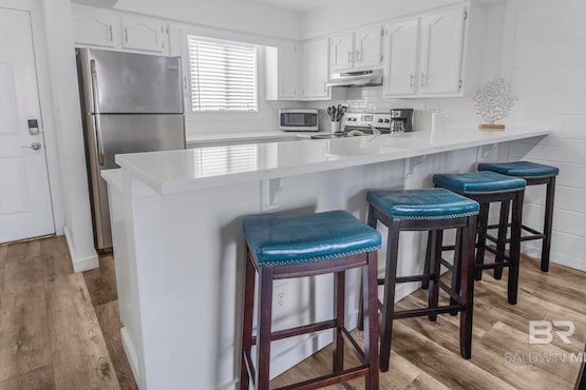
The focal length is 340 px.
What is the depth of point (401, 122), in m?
3.59
